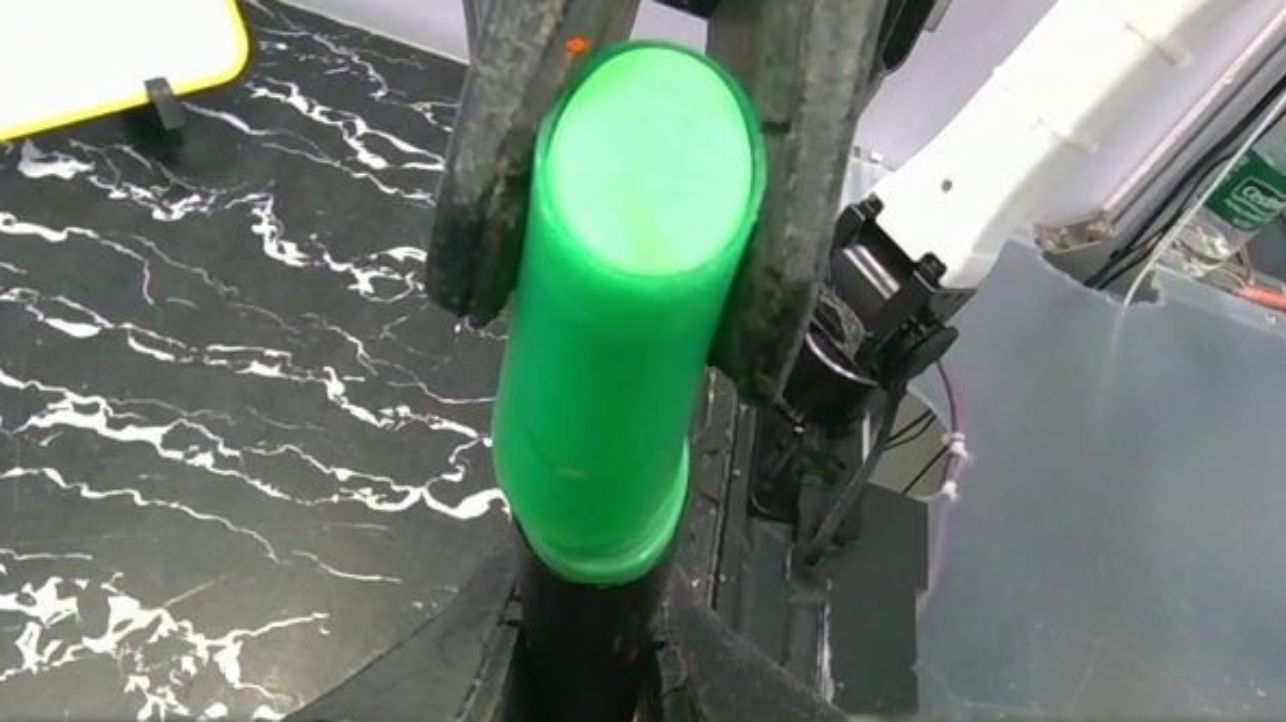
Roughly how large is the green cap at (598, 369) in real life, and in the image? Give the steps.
Real span ≈ 4.4 cm
Edge pixels: (549, 567), (680, 48)
Apparent span = sqrt((680 - 549)^2 + (567 - 48)^2) = 535 px
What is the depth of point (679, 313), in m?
0.06
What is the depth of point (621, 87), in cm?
6.3
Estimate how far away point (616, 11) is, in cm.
6.6
